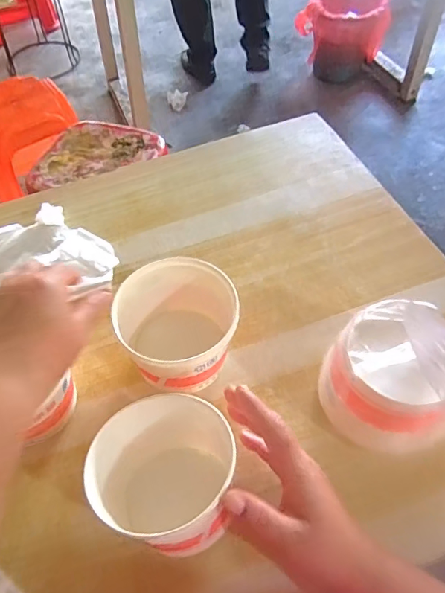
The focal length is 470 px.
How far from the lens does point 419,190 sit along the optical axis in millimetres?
1726

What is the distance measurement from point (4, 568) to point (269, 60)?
6.825ft

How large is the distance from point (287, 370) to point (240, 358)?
5.0cm

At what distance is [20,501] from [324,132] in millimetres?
616

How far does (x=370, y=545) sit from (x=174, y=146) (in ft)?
5.993

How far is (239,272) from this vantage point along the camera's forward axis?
1.893ft

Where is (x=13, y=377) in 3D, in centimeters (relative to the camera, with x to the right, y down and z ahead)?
(-14.0, 5.5, 30.2)

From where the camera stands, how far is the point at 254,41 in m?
1.986

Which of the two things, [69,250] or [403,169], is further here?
[403,169]

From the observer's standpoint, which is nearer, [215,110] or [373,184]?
[373,184]

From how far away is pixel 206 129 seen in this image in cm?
198.3

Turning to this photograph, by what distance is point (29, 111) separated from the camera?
1.338 m

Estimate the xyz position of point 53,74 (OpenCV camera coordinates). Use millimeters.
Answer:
(-836, -1080, 2379)

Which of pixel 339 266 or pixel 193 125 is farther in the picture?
pixel 193 125

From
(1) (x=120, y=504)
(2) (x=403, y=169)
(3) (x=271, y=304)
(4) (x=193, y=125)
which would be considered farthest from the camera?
(4) (x=193, y=125)

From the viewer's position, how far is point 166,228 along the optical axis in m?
0.621

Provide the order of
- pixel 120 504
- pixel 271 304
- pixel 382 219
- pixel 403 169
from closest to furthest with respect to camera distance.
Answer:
pixel 120 504, pixel 271 304, pixel 382 219, pixel 403 169

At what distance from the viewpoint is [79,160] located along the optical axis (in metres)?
1.128

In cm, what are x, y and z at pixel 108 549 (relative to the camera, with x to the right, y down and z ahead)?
(-10.1, 22.3, 39.1)

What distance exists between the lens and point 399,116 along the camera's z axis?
199.5 centimetres

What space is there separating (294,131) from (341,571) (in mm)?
586

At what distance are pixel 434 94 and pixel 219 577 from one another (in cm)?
215.3

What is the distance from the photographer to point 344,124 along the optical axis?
198.5cm
